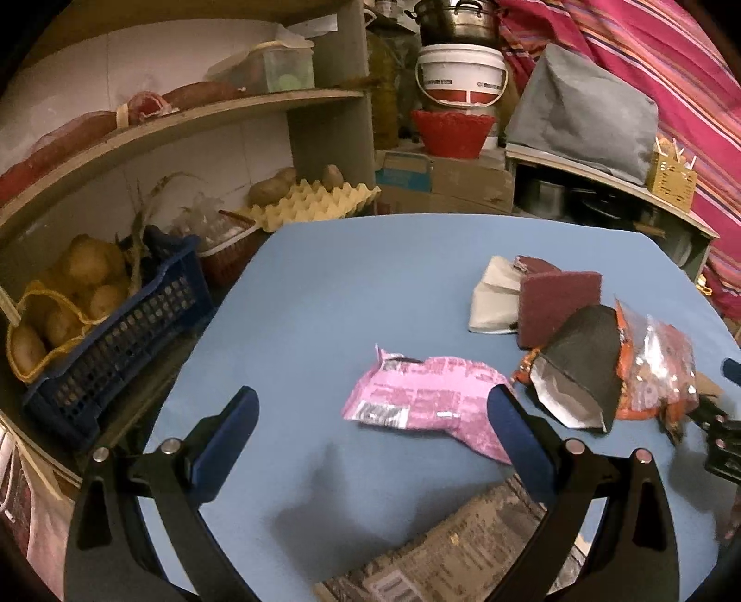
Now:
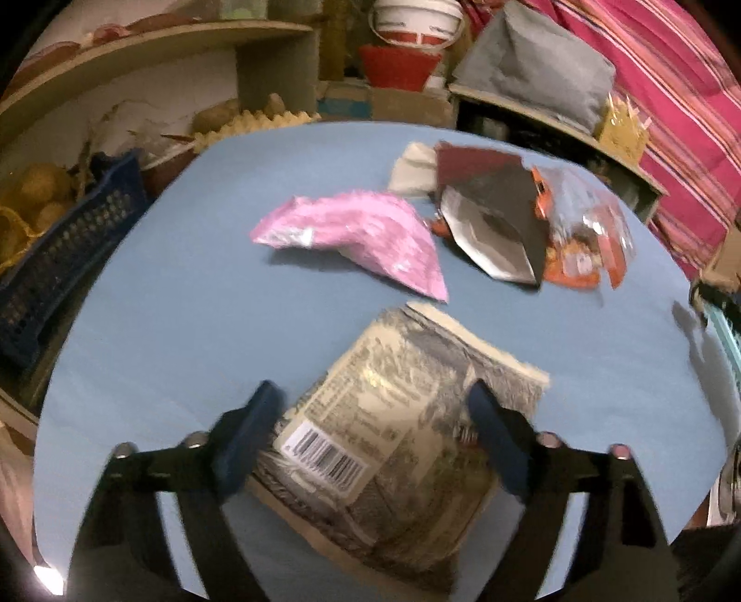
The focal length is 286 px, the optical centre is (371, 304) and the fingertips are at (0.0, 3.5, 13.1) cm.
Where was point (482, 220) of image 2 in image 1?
[565, 378]
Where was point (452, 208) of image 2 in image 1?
[539, 371]
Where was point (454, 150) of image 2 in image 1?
[537, 280]
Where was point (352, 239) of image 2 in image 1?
[446, 425]
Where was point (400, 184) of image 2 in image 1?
[483, 319]
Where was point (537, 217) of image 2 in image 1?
[617, 374]
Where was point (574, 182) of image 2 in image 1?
[656, 339]
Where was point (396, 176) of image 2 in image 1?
[477, 308]
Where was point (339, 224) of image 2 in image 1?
[434, 407]
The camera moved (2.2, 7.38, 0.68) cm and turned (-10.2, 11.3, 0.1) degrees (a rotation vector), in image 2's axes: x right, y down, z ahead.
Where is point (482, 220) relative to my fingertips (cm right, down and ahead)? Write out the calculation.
Match in image 1: (565, 378)
Lens distortion: too large to triangulate
Estimated depth ≈ 17.1 cm
Right of the camera ≈ 7.3 cm
Down from the camera ≈ -5.5 cm
From the fingertips = (right, down, depth) − fingertips = (7.3, -5.5, 17.1) − (0.0, 3.5, 13.1) = (7.3, -9.0, 4.0) cm
If I closed now, would that point be between the fingertips? no
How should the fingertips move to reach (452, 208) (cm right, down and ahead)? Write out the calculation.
Match in image 1: (539, 371)
Lens distortion: too large to triangulate
Estimated depth ≈ 17.2 cm
Right of the camera ≈ 5.2 cm
Down from the camera ≈ -6.2 cm
From the fingertips = (right, down, depth) − fingertips = (5.2, -6.2, 17.2) − (0.0, 3.5, 13.1) = (5.2, -9.7, 4.1) cm
If I closed now, would that point be between the fingertips? no
